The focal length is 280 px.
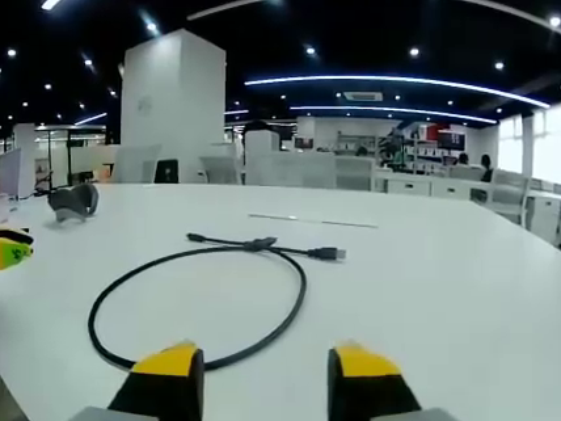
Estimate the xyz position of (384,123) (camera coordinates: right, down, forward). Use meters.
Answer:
(2.354, -1.940, 5.711)

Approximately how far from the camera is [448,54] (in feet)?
11.430

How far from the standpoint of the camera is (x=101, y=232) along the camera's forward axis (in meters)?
0.480

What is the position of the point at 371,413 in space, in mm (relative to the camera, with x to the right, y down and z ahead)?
(28, 59, 62)

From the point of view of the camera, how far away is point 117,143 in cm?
329.0

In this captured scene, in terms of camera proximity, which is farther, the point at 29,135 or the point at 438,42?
the point at 29,135

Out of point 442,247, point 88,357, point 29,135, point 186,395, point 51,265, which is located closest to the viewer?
point 186,395

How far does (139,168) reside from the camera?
1.629 metres

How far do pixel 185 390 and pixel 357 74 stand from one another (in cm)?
571.0

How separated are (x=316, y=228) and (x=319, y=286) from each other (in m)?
0.254

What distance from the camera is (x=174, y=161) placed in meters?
2.914

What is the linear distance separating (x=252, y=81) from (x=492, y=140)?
19.492ft

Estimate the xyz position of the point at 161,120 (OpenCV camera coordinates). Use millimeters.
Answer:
(-1383, -1081, 2936)

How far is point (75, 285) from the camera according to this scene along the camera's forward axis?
253mm

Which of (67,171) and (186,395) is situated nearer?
(186,395)

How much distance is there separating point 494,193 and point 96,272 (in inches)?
107.38

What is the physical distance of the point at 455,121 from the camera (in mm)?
5595

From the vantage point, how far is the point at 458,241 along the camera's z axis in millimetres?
454

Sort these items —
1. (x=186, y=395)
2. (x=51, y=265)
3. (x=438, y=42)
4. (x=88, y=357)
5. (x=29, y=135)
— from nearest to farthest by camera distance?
(x=186, y=395)
(x=88, y=357)
(x=51, y=265)
(x=438, y=42)
(x=29, y=135)

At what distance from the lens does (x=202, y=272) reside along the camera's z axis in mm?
325

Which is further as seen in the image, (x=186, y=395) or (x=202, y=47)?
(x=202, y=47)

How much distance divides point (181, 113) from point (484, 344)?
330.6cm

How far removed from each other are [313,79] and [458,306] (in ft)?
18.644
